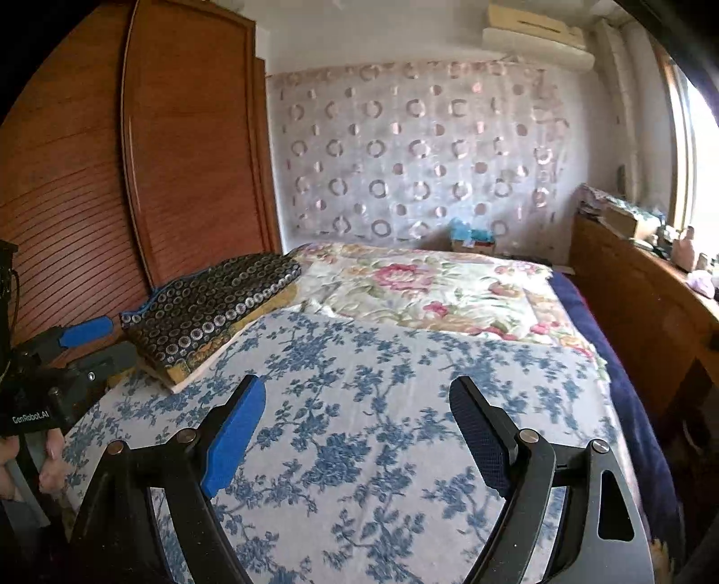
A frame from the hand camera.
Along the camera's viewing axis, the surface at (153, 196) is 0.67 m out.
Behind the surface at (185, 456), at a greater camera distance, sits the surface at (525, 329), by 0.70 m.
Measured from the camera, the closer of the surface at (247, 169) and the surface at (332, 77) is the surface at (247, 169).
